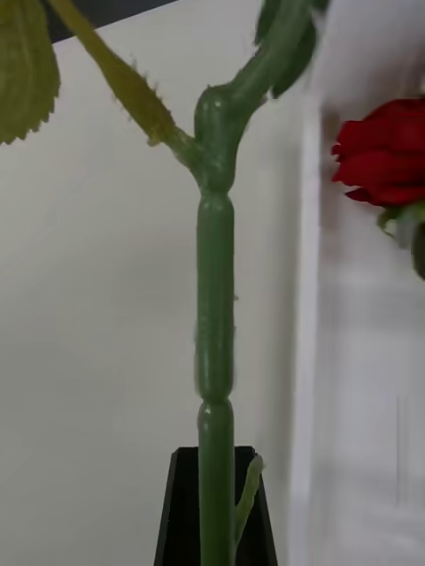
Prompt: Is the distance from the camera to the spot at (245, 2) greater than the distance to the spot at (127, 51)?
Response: No

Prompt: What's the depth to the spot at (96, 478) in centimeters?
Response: 33.6

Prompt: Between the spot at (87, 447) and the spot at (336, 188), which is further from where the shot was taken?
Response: spot at (87, 447)

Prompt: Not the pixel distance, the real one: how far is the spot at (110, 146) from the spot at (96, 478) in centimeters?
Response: 34.2

